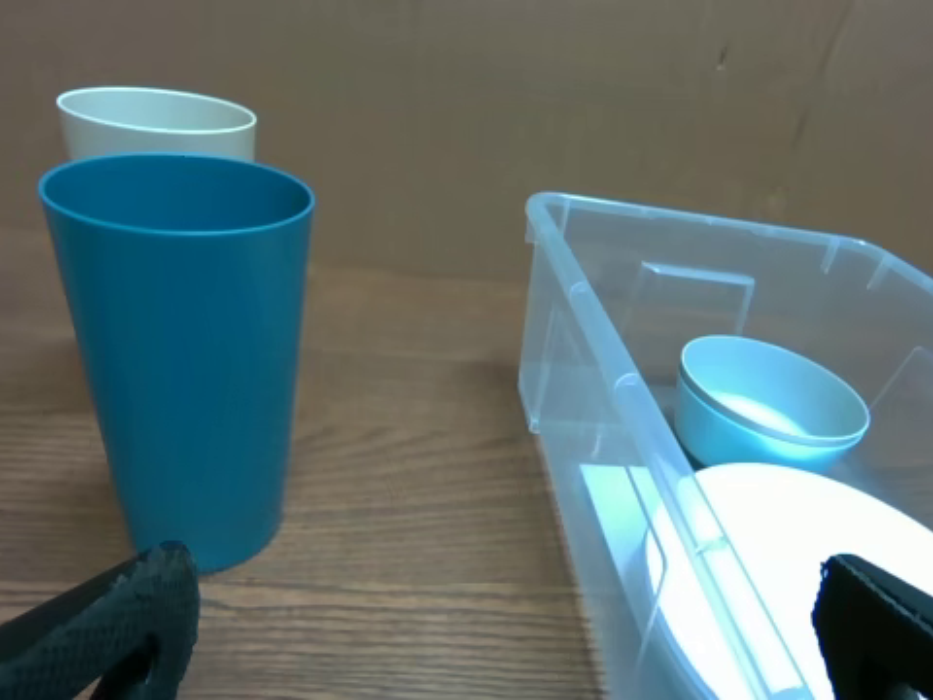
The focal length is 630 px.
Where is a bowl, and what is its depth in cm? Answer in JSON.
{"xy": [772, 397], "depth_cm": 45.7}
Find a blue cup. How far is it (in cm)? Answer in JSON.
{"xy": [181, 350], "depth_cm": 21.8}
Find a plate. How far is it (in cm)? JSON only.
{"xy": [895, 545], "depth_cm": 33.6}
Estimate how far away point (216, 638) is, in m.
0.257
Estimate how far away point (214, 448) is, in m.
0.247
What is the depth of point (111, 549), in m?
0.284
